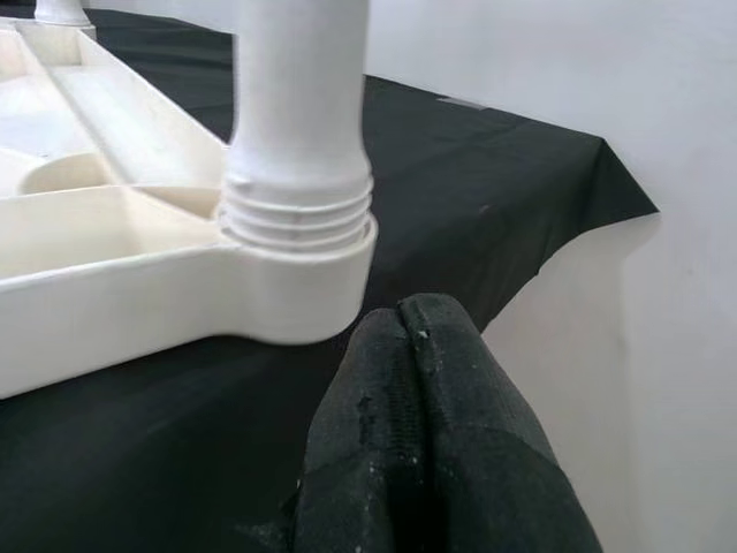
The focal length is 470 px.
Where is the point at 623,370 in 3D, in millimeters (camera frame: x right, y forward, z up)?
(320, 599, -123)

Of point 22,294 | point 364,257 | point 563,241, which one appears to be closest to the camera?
point 22,294

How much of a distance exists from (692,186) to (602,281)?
0.145 m

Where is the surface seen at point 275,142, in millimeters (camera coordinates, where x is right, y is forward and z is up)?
(-35, 164, 47)

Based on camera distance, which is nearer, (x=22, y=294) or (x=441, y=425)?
(x=441, y=425)

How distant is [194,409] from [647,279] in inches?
21.23

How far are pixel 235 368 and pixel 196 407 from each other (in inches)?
0.77

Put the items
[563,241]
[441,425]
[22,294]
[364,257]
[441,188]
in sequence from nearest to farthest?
[441,425] → [22,294] → [364,257] → [441,188] → [563,241]

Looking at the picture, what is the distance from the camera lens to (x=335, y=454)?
61 mm

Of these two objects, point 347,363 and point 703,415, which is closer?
point 347,363

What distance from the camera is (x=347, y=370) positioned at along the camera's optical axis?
0.245 ft

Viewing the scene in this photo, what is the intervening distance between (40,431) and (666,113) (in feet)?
1.861

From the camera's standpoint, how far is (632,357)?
58.6cm

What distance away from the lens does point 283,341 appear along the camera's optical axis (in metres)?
0.188

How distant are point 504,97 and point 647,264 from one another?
0.860 ft

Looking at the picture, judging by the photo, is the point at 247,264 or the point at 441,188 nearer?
the point at 247,264

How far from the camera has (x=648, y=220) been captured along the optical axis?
519mm

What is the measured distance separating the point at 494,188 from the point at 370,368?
1.118 feet

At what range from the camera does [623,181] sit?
0.519 meters

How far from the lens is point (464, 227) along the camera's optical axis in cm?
32.9

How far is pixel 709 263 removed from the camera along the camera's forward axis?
498 mm

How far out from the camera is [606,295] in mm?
578

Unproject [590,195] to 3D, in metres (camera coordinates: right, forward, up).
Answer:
(0.252, 0.545, 0.094)
